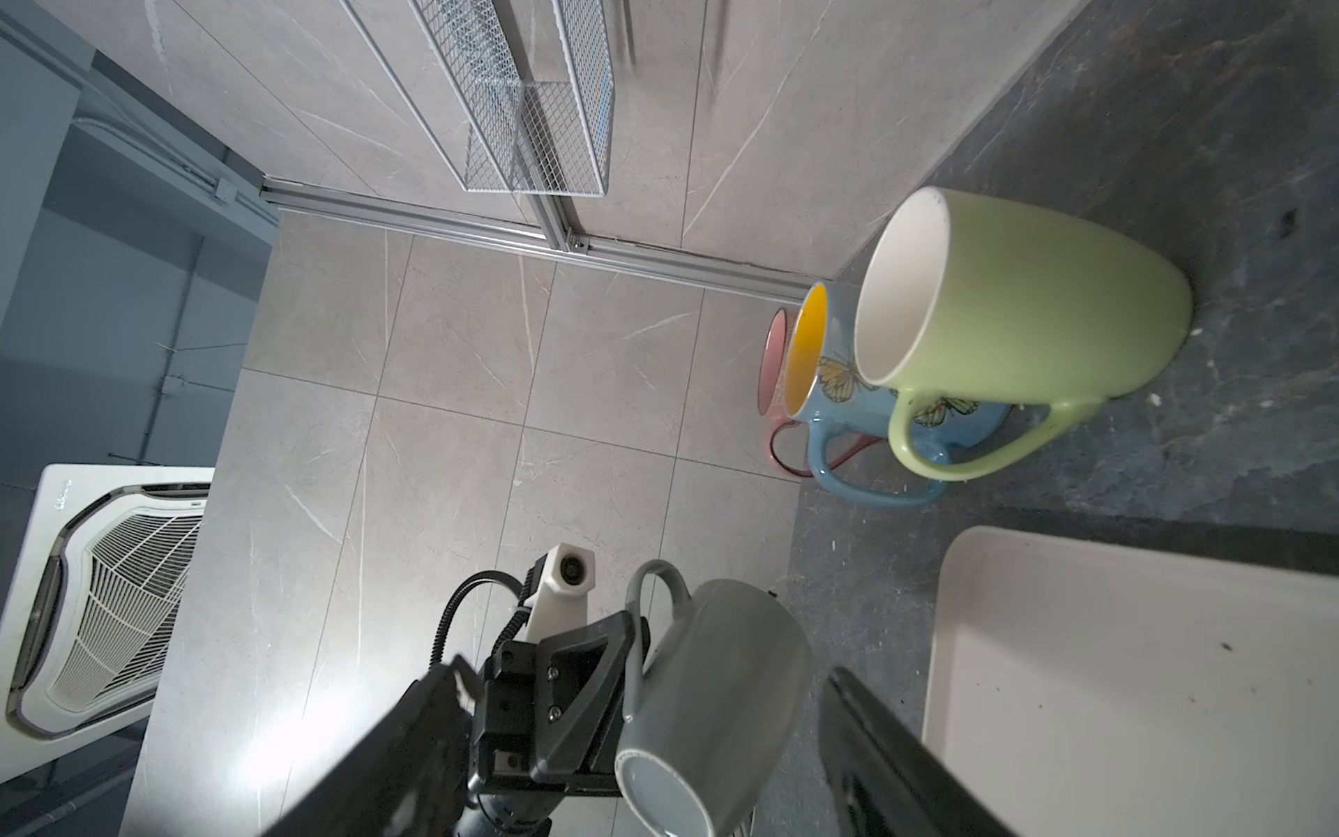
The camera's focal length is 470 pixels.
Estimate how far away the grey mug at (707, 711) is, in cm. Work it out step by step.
Real span ≈ 8.1 cm
Edge pixels: (626, 687), (790, 736)
Span in the image = √((790 - 626)² + (736 - 687)²) = 171 px
Depth = focal length × real span / span in the image = 470 × 8.1 / 171 = 22.3 cm
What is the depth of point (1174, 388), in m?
0.19
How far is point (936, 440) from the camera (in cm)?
28.9
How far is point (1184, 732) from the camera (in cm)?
16.2
